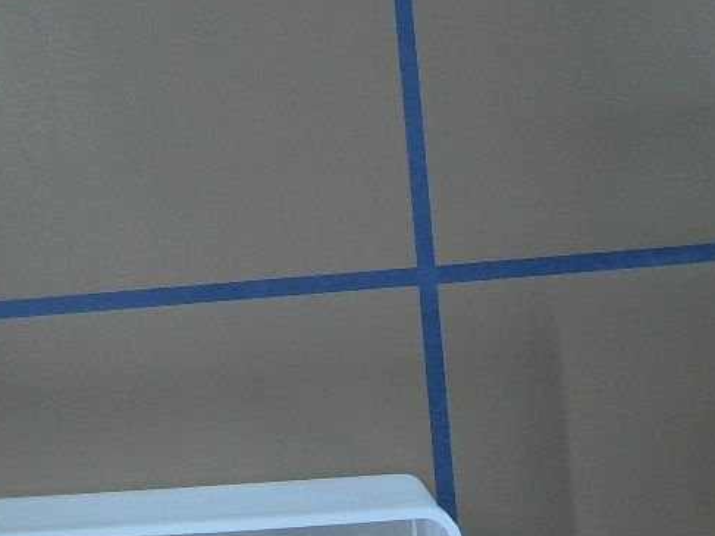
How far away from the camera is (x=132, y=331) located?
372 mm

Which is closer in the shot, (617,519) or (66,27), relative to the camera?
(617,519)

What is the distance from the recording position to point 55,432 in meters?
0.369

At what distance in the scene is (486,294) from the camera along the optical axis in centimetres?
36.5

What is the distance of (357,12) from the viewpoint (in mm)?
379

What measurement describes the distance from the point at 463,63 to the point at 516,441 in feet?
0.672

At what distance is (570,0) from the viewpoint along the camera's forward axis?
0.374 m

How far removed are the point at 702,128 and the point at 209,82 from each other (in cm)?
26.9

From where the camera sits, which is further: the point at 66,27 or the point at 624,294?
the point at 66,27

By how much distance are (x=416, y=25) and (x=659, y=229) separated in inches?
6.76

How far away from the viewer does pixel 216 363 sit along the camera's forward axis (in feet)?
1.208

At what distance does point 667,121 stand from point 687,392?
0.145 m

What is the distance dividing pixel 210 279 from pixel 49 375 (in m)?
0.102

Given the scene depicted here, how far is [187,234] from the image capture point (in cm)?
37.4

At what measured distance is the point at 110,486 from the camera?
1.202 feet

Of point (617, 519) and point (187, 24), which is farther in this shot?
point (187, 24)

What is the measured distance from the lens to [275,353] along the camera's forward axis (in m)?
0.367

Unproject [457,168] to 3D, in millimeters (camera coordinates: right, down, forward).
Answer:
(54, -54, 370)

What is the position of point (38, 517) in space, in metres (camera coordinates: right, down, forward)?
(-0.156, 0.123, 0.334)

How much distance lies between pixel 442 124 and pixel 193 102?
5.45 inches

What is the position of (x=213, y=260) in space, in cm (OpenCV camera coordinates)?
(-7.8, -0.4, 37.3)
